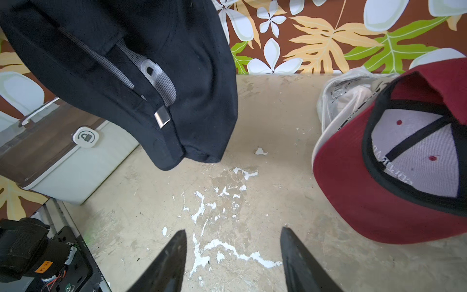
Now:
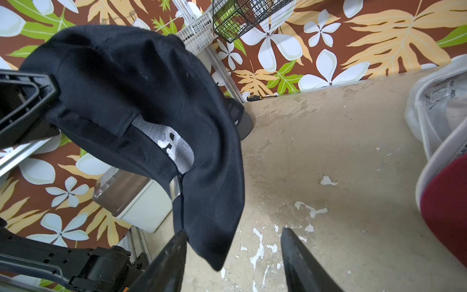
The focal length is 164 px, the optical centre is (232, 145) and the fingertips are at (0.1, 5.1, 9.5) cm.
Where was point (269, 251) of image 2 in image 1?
[209, 208]
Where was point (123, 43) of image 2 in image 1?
out of view
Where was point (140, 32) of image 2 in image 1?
out of view
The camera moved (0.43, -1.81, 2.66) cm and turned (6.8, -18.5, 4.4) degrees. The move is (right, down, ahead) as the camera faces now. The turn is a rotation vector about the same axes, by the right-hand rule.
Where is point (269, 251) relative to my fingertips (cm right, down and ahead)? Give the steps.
Same point in image 1: (209, 208)
Lens distortion: small, but non-square pixels can throw off triangulation
Depth ≈ 30.9 cm
Right of the camera ≈ 7.0 cm
Down from the camera ≈ 18.6 cm
Offset = (right, down, depth) - fingertips = (7.0, 18.6, 30.9) - (0.1, 5.1, 9.5) = (6.9, 13.5, 21.4) cm
Between the fingers? no
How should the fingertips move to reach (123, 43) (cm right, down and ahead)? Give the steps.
Same point in image 1: out of view, so can't triangulate
Depth ≈ 13.2 cm
Right of the camera ≈ -8.8 cm
Down from the camera ≈ -7.6 cm
Offset = (right, down, depth) - fingertips = (-8.8, -7.6, 13.2) - (0.1, 5.1, 9.5) = (-8.9, -12.7, 3.7) cm
Between the fingers? no
